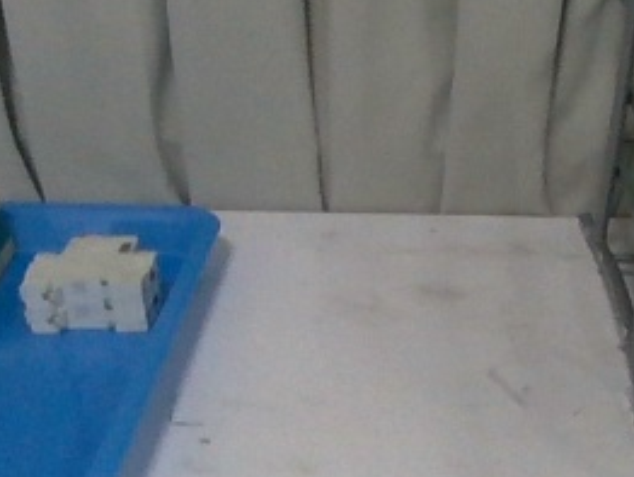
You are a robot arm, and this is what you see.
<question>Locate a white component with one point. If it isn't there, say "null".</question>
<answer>column 90, row 286</answer>
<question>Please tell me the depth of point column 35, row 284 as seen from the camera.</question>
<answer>0.596 meters.</answer>
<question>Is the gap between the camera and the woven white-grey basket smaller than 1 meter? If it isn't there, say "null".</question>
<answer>null</answer>
